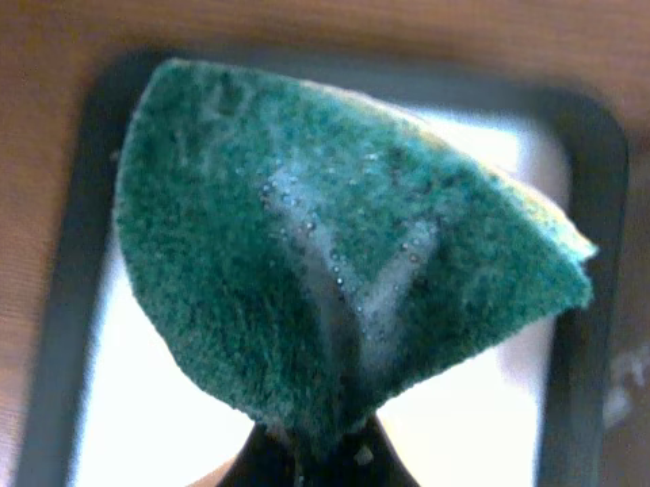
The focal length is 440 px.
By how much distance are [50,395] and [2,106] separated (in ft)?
0.469

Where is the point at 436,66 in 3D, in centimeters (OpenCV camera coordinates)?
(4.1, -6.4, 16.0)

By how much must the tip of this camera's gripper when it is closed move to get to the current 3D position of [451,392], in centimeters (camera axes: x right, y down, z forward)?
(4.9, 2.2, 6.9)

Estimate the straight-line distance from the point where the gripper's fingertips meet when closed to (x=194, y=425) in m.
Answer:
0.100

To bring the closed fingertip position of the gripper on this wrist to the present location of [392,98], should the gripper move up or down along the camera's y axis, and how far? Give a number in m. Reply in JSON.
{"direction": "up", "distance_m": 0.090}

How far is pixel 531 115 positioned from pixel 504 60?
0.134 feet

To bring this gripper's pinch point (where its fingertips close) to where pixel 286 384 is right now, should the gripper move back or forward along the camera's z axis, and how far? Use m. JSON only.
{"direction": "back", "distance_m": 0.025}

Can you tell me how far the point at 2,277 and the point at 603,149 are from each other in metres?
0.260

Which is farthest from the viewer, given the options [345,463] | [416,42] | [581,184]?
[416,42]

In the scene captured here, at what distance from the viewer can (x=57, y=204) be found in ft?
0.671

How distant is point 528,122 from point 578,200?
3.5 cm

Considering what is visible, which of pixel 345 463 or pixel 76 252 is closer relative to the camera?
pixel 345 463

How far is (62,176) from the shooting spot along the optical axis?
20.5 centimetres

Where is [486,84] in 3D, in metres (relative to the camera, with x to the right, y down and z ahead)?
(0.058, -0.057, 0.158)

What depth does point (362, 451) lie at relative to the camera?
0.206ft

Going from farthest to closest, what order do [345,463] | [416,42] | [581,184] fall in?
[416,42] → [581,184] → [345,463]

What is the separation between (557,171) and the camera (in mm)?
166

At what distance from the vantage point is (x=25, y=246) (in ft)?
0.669

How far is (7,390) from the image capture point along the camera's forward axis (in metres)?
0.197

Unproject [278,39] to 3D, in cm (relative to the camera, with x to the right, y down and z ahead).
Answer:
(-2.2, -9.4, 20.1)

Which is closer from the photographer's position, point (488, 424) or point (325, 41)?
point (488, 424)

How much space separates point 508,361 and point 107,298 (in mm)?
160

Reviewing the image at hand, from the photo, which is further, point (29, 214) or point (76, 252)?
point (29, 214)

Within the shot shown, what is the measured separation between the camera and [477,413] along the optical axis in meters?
0.163

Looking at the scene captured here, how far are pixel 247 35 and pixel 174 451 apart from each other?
18.3 cm

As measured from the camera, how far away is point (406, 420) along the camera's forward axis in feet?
0.536

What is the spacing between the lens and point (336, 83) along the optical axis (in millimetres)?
168
